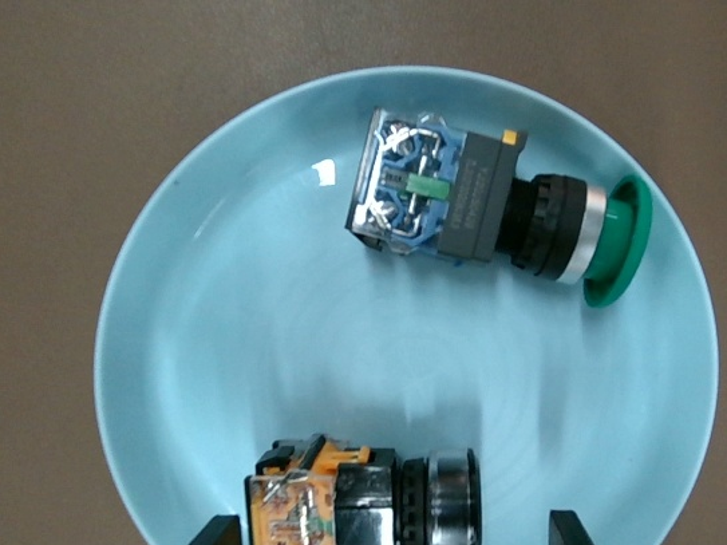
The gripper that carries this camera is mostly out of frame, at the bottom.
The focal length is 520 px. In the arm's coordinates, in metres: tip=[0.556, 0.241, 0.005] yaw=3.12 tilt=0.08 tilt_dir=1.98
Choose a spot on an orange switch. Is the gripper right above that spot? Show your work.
Orange switch: at (362, 516)
Where the gripper would land: (398, 523)
Gap right in the picture ≈ -0.009 m
Gap up in the picture ≈ 0.012 m
Picture right, in the arm's axes = (cos(yaw), sin(yaw)) = (cos(3.12), sin(3.12)) = (-1.000, 0.022)
Picture up, in the arm's axes = (-sin(yaw), cos(yaw)) = (-0.022, -1.000)
Move = gap right * picture right + gap up * picture up = -0.009 * (-1.000, 0.022) + 0.012 * (-0.022, -1.000) = (0.009, -0.012) m
New position = tip + move = (0.556, 0.241) + (0.009, -0.012) = (0.565, 0.229) m
Length of the move = sqrt(0.009^2 + (-0.012)^2) = 0.015 m
Lined up (within 0.02 m)? 0.015 < 0.02, so yes
